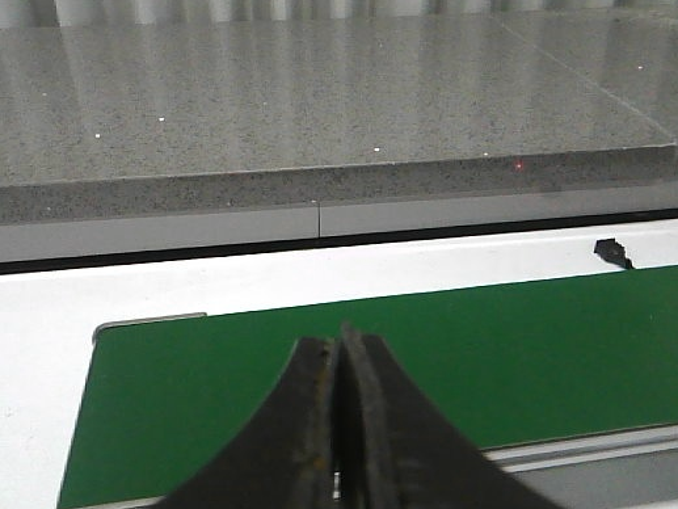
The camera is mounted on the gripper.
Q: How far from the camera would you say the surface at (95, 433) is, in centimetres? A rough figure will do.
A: 38 centimetres.
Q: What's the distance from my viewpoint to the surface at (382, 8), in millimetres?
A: 1164 millimetres.
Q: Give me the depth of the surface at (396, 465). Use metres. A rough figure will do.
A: 0.08 metres.
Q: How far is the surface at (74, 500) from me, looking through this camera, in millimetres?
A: 345 millimetres.
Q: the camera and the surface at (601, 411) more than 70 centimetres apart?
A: No.
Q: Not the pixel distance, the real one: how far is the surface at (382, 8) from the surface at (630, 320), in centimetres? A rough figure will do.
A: 87 centimetres.
